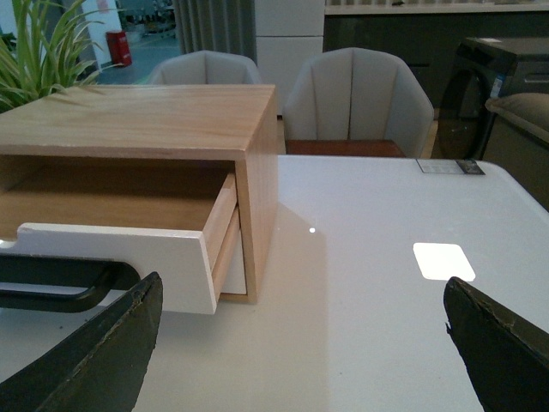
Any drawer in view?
yes
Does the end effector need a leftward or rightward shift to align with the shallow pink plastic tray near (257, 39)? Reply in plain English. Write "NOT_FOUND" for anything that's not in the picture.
NOT_FOUND
